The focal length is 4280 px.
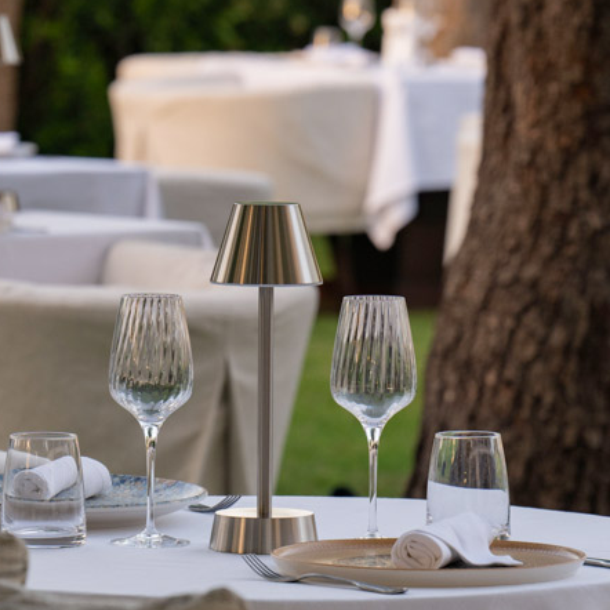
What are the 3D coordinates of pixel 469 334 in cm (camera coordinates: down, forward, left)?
(6, 810, -31)

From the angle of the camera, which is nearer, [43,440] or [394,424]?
[43,440]

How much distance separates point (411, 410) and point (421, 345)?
141cm

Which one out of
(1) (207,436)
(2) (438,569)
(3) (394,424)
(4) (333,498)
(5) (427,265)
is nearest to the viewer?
(2) (438,569)

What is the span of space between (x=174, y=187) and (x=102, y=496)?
7919 millimetres

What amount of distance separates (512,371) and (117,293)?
3.06ft

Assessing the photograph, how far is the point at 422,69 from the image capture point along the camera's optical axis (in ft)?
56.2

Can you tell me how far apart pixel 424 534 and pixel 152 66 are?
47.7 ft

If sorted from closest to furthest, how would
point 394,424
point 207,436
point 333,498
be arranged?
point 333,498
point 207,436
point 394,424

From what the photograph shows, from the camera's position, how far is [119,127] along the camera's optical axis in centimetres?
1728

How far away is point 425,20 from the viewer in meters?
17.5

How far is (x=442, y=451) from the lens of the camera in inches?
177

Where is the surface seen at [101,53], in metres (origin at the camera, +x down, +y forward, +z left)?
(-1.28, 21.81, 1.04)

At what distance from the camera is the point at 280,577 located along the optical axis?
4266mm

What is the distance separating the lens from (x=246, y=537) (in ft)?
14.9

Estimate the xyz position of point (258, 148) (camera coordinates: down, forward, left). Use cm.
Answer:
(-60, 1636, 18)

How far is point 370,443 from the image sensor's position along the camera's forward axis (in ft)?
15.7

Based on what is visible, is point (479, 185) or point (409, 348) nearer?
point (409, 348)

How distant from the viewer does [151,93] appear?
1660cm

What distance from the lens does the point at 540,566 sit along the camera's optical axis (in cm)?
428

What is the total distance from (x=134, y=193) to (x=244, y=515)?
24.3 ft

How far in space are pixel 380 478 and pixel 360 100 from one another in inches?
200

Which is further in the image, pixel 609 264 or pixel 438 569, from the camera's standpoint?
pixel 609 264
